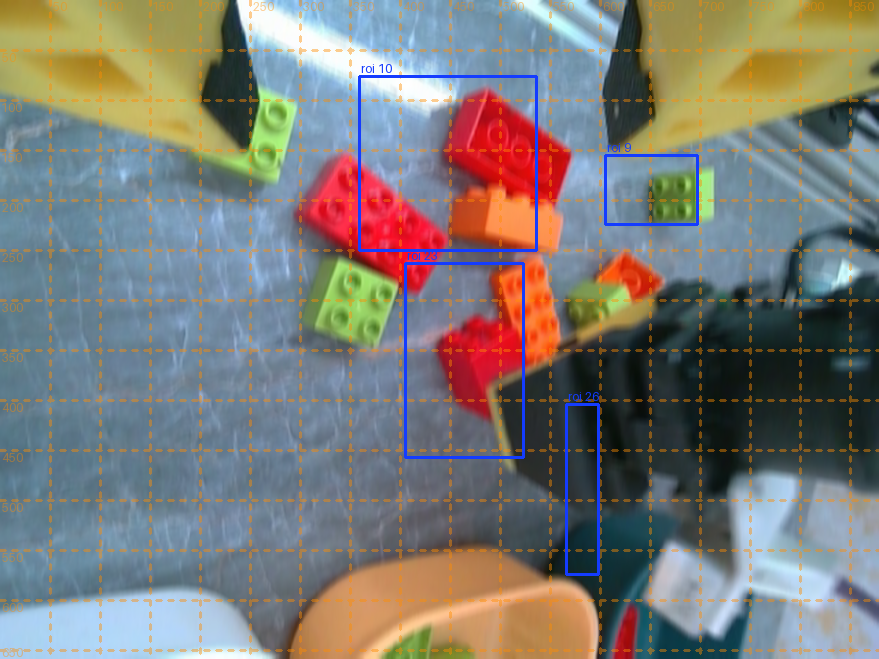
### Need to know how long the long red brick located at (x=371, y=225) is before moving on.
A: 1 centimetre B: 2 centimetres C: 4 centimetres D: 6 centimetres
D

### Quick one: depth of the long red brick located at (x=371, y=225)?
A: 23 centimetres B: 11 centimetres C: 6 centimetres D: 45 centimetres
A

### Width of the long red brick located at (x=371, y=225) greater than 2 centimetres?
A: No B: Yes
B

